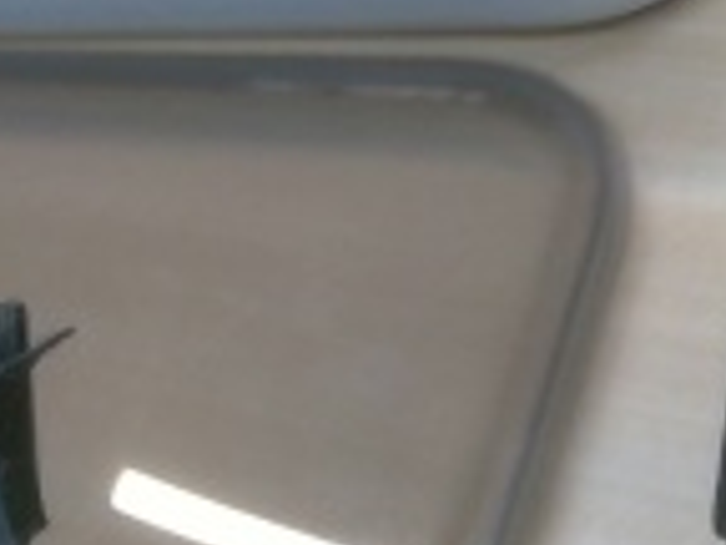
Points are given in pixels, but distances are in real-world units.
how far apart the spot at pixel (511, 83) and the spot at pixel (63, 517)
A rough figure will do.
11 cm

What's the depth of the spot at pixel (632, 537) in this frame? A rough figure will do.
15 cm

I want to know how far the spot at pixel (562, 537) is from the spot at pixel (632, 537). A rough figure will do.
1 cm

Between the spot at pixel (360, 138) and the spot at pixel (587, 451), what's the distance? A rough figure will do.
8 cm

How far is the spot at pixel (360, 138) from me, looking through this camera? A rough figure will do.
21 cm

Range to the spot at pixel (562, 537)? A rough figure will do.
16 cm

